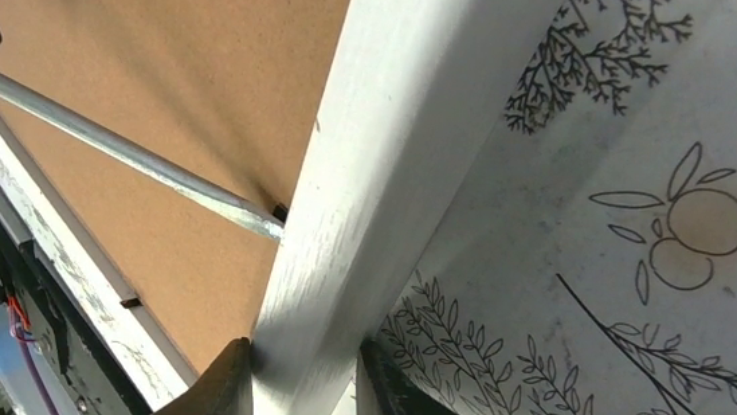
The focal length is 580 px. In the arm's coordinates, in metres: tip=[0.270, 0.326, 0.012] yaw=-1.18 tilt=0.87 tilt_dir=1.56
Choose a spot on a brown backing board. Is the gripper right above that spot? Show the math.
Brown backing board: at (177, 40)
Spot straight below the gripper: (342, 330)
Gap right in the picture ≈ -0.065 m
Gap up in the picture ≈ 0.065 m
Picture right, in the arm's axes = (cos(yaw), sin(yaw)) = (cos(-1.18), sin(-1.18)) = (0.381, -0.925)
Picture up, in the arm's axes = (-sin(yaw), cos(yaw)) = (0.925, 0.381)
Move = gap right · picture right + gap up · picture up = -0.065 · (0.381, -0.925) + 0.065 · (0.925, 0.381) = (0.035, 0.085) m
Target = tip + move = (0.270, 0.326) + (0.035, 0.085) = (0.305, 0.411) m
Distance to move = √(0.035² + 0.085²) = 0.092 m
Lined up (within 0.02 m)? 0.092 ≥ 0.02, so no
